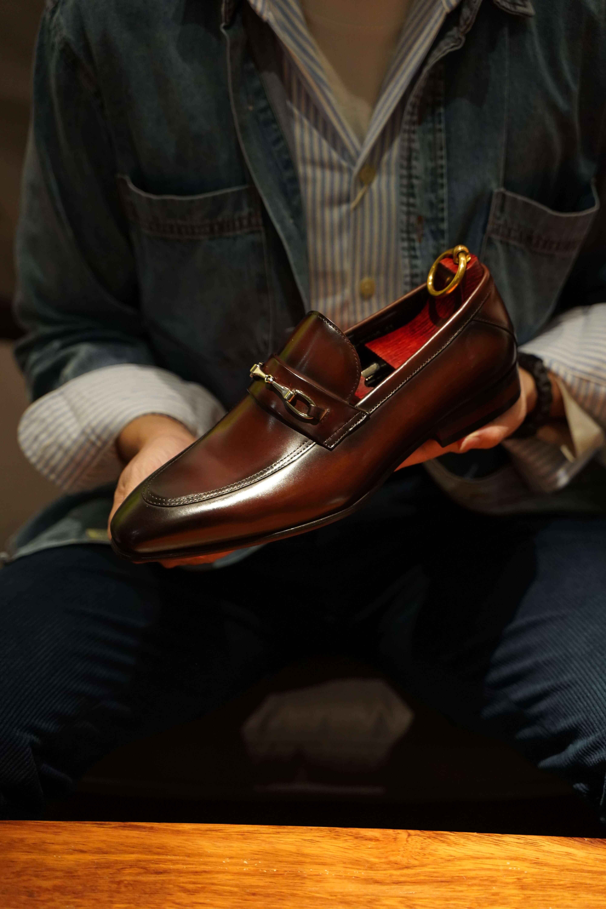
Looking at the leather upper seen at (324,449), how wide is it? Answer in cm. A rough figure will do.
The leather upper seen at (324,449): about 10 cm.

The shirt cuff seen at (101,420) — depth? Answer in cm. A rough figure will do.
About 68 cm from the camera.

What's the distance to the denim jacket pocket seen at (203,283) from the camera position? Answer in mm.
709 mm, roughly.

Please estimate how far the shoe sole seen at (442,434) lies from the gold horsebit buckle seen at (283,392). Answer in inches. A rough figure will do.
The distance is about 5 in.

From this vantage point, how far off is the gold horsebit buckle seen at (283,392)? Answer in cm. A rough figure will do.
Roughly 56 cm from the viewpoint.

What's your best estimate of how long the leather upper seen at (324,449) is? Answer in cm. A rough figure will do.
I'd put the leather upper seen at (324,449) at 28 cm.

